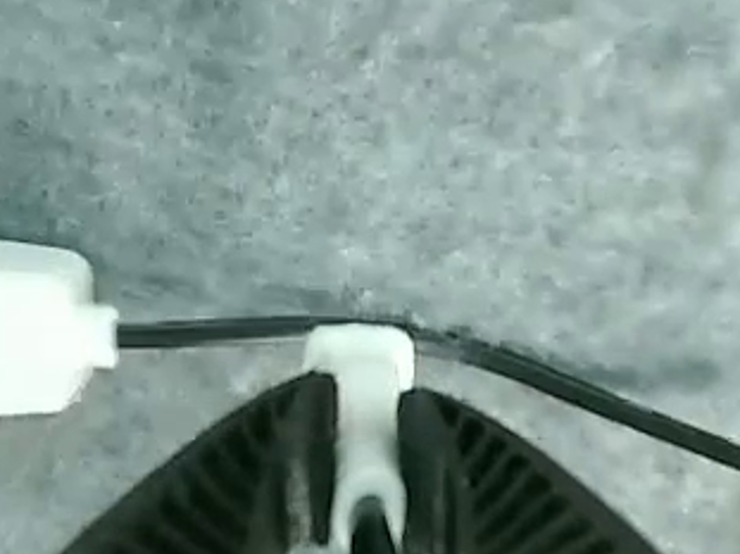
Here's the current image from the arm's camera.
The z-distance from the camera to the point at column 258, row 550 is eleven centimetres.
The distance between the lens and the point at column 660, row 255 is twenty centimetres.
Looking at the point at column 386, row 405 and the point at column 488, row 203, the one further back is the point at column 488, row 203.
